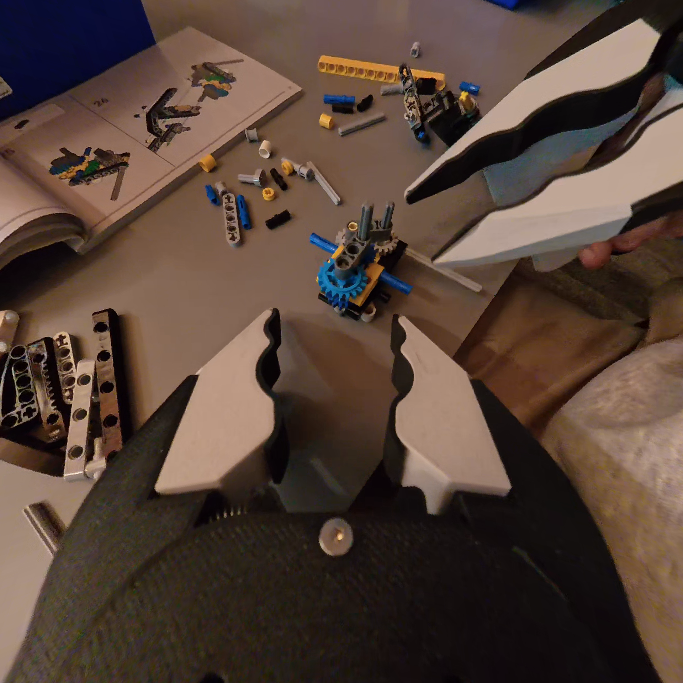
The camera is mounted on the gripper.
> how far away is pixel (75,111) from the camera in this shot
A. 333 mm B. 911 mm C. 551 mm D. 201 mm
D.
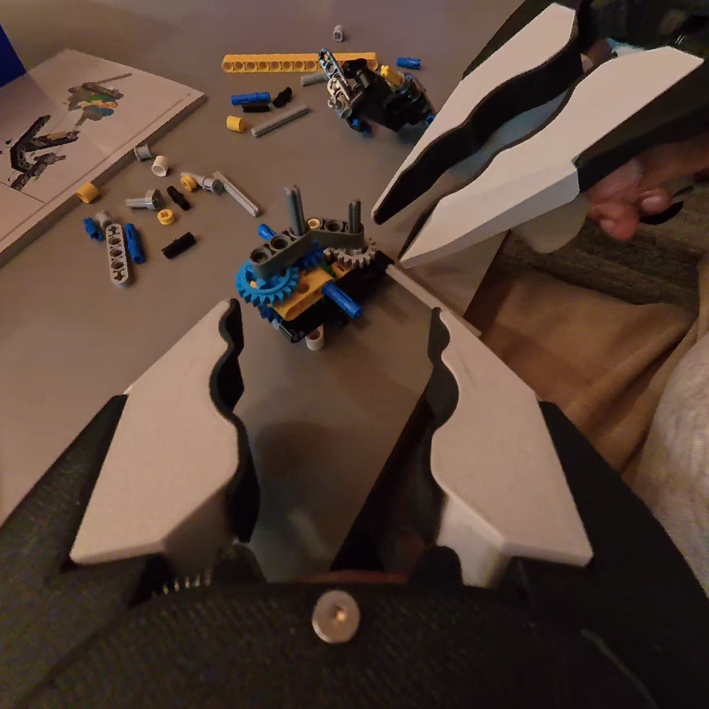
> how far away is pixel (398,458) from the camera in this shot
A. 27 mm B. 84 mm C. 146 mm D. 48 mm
C.
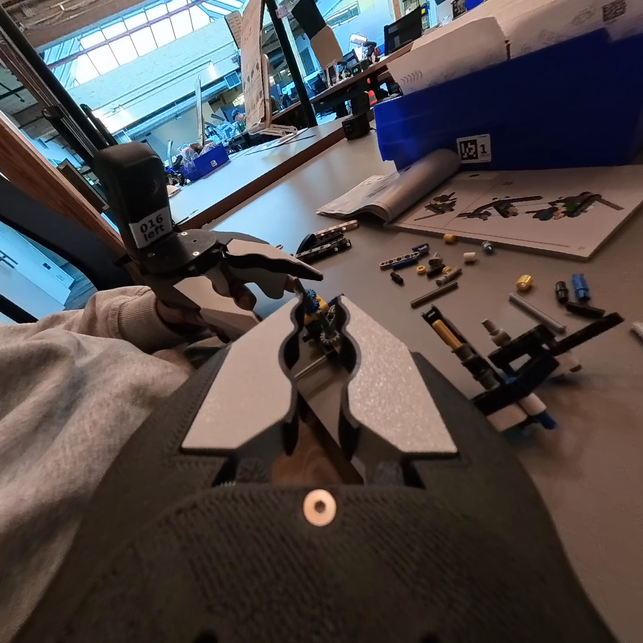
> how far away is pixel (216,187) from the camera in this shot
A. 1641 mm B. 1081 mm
B.
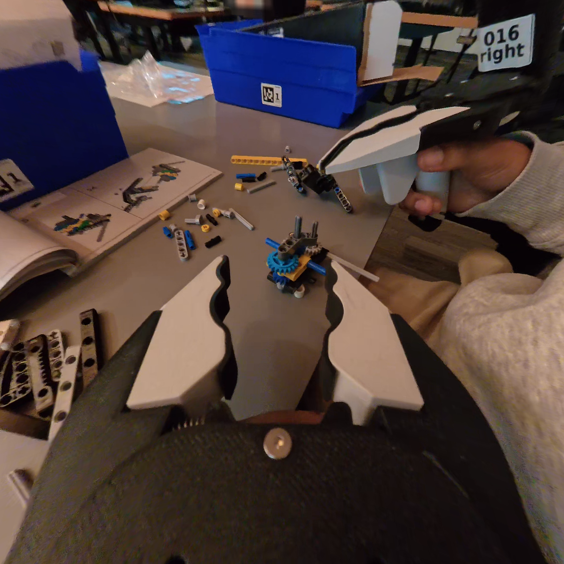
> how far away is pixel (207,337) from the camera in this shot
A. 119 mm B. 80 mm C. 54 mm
B.
